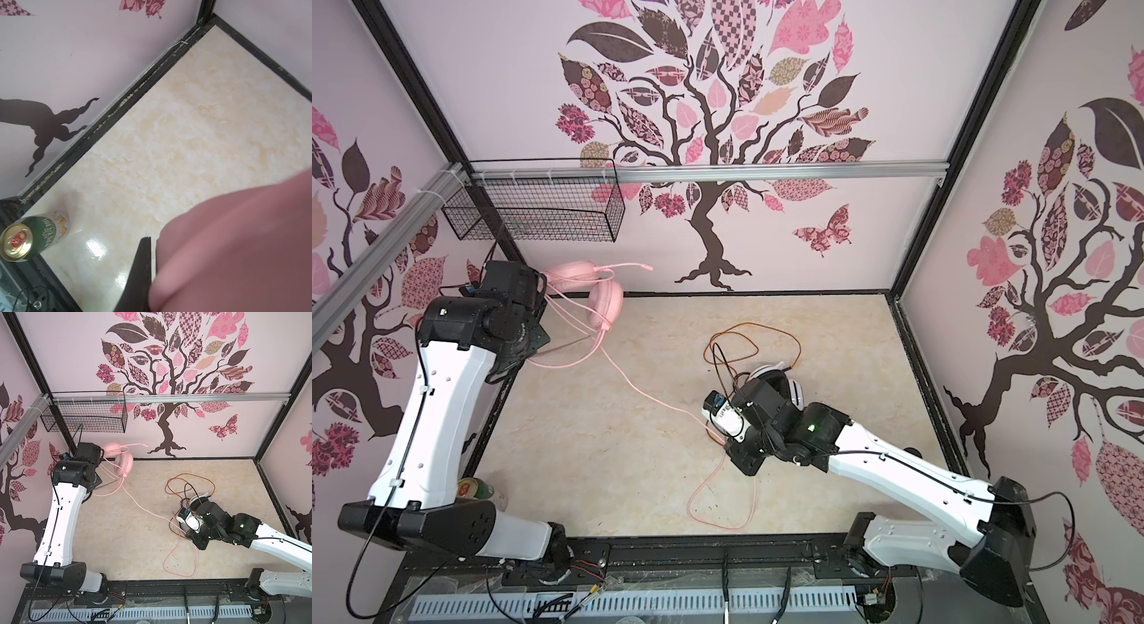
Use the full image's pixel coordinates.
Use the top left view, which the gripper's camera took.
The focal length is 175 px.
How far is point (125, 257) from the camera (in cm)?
38.2
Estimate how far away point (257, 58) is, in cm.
48.9
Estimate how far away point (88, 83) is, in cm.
38.1
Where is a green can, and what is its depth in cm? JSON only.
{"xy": [31, 239], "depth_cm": 28.4}
